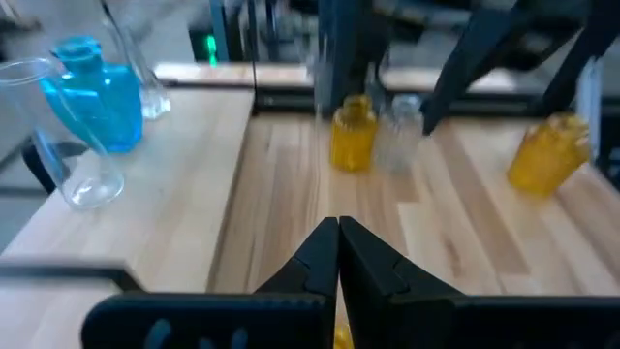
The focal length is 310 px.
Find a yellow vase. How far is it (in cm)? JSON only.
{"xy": [354, 124], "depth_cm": 41.1}
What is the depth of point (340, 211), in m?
0.399
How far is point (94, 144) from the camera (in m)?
0.364
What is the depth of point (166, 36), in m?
2.957
